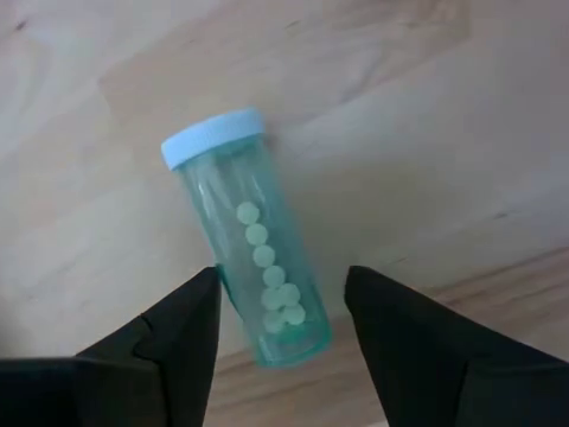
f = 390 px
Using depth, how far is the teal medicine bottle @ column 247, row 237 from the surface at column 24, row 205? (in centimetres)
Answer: Estimated: 8.0 centimetres.
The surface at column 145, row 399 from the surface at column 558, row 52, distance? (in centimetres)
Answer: My estimate is 11.7 centimetres.
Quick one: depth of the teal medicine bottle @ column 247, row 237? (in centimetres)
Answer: About 10.0 centimetres from the camera.
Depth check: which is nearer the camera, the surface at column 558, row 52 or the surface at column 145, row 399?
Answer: The surface at column 145, row 399, it seems.
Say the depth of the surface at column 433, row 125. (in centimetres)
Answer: 10.3 centimetres, roughly.
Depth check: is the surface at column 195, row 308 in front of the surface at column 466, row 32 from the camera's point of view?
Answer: yes
